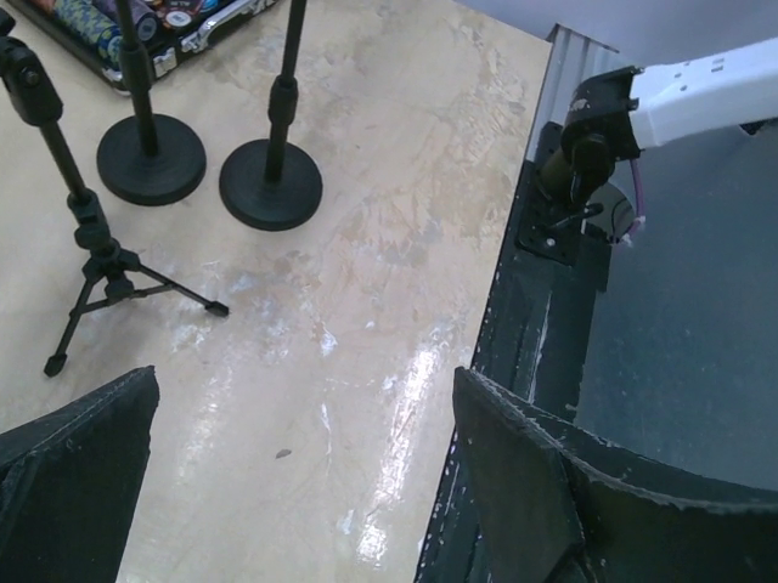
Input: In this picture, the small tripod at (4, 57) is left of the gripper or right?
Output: My answer: left.
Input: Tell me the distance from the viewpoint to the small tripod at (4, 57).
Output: Somewhere near 22.3 cm.
